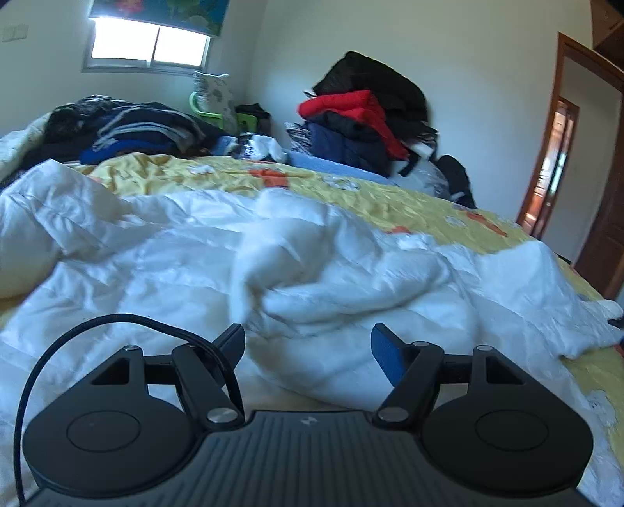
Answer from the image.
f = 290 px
which is nearer, the point at (449, 40) or the point at (480, 226)
Tell me briefly.
=> Looks like the point at (480, 226).
which is nearer, the point at (385, 101) or the point at (515, 327)
Tell me briefly.
=> Looks like the point at (515, 327).
which is nearer, the point at (182, 321) or the point at (263, 188)
Tell me briefly.
=> Looks like the point at (182, 321).
How far away does the point at (227, 270) sit from the point where this was shot? Tell me briefly.
=> Roughly 23.7 cm.
Estimate the distance that separates the point at (480, 226) and the point at (515, 327). Tell me briefly.
=> My estimate is 50.8 cm.
In three-dimensional space, how far apart are the point at (227, 270) and the point at (385, 101)? Tell me briefly.
=> About 165.8 cm apart.
